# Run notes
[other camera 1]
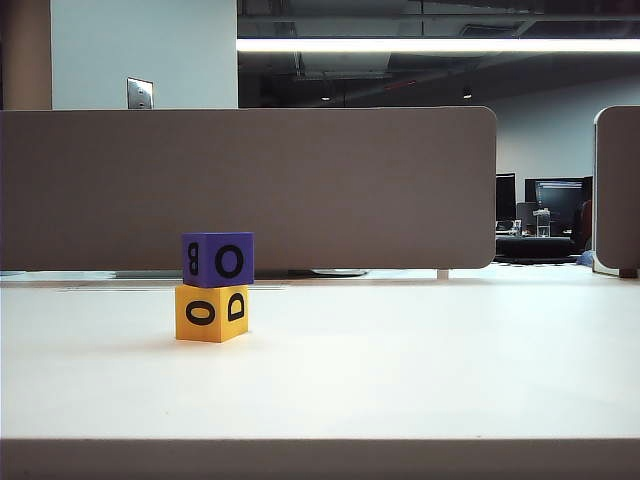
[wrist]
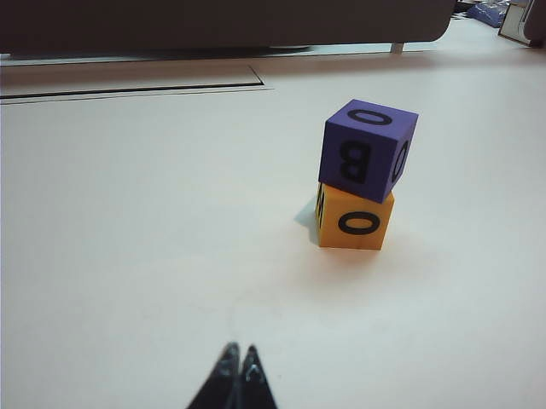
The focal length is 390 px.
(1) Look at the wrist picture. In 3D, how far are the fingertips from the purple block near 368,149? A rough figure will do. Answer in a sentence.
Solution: That's about 19 centimetres.
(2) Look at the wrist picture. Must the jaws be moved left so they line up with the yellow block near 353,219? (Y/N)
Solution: N.
